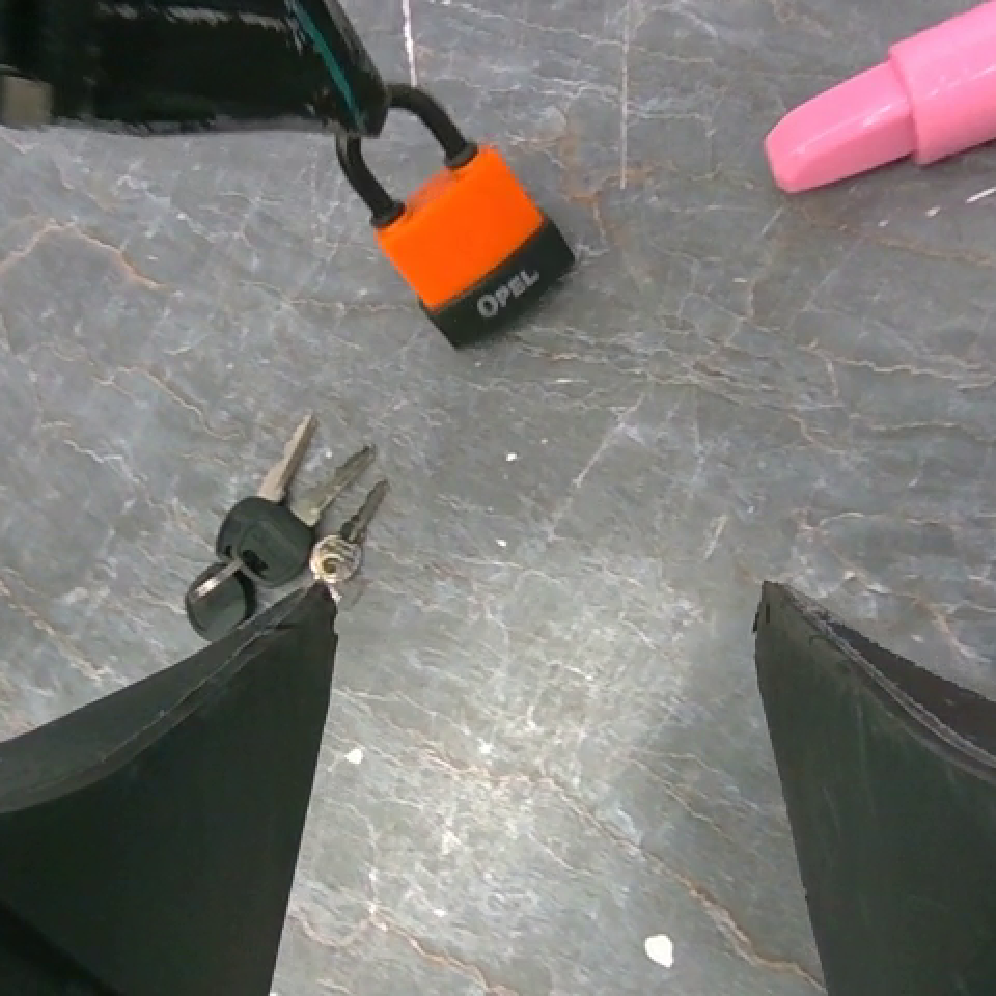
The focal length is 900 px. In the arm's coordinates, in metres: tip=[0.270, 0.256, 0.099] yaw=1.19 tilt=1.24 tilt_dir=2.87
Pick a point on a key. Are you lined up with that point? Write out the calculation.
Key: at (339, 548)
Spot straight below the gripper: (665, 679)
Gap right in the picture: about -0.099 m
Gap up in the picture: about 0.045 m
Picture right, in the arm's axes = (cos(yaw), sin(yaw)) = (cos(1.19), sin(1.19)) = (0.372, 0.928)
Picture up, in the arm's axes = (-sin(yaw), cos(yaw)) = (-0.928, 0.372)
Move = gap right * picture right + gap up * picture up = -0.099 * (0.372, 0.928) + 0.045 * (-0.928, 0.372) = (-0.079, -0.075) m
New position = tip + move = (0.270, 0.256) + (-0.079, -0.075) = (0.191, 0.181) m
Length of the move = sqrt((-0.079)^2 + (-0.075)^2) = 0.109 m
Lined up (within 0.02 m)? 0.109 >= 0.02, so no
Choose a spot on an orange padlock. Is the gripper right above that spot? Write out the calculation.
Orange padlock: at (480, 254)
Spot straight below the gripper: (665, 679)
Gap right in the picture: about -0.041 m
Gap up in the picture: about 0.118 m
Picture right, in the arm's axes = (cos(yaw), sin(yaw)) = (cos(1.19), sin(1.19)) = (0.372, 0.928)
Picture up, in the arm's axes = (-sin(yaw), cos(yaw)) = (-0.928, 0.372)
Move = gap right * picture right + gap up * picture up = -0.041 * (0.372, 0.928) + 0.118 * (-0.928, 0.372) = (-0.125, 0.006) m
New position = tip + move = (0.270, 0.256) + (-0.125, 0.006) = (0.145, 0.262) m
Length of the move = sqrt((-0.125)^2 + 0.006^2) = 0.125 m
Lined up (within 0.02 m)? 0.125 >= 0.02, so no
